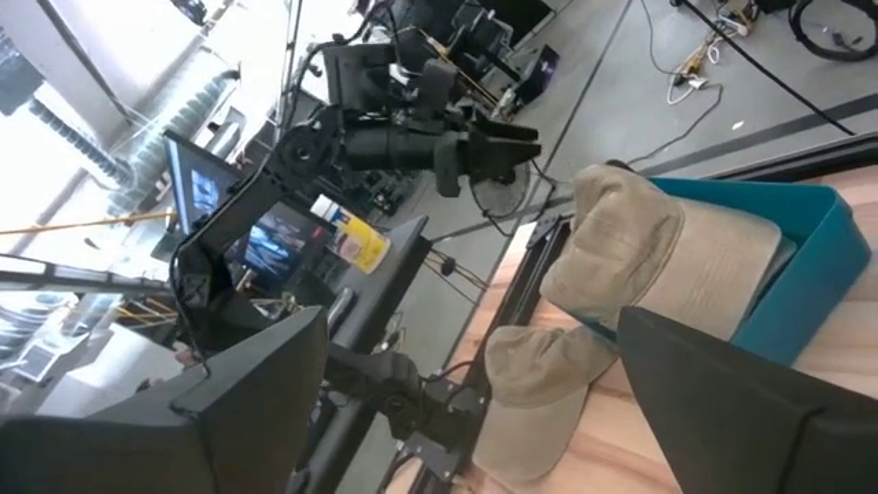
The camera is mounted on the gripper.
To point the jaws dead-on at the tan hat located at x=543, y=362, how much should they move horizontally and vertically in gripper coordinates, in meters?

right: 0.111 m; down: 0.243 m

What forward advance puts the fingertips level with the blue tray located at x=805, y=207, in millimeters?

about 244 mm

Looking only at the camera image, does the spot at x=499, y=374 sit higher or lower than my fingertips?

lower

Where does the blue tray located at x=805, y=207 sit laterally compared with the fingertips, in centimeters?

right: 28.4 cm

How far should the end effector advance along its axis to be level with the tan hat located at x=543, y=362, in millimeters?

about 333 mm

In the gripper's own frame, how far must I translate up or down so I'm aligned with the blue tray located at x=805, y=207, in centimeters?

down: 3.6 cm

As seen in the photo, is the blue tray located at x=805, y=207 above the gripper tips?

yes

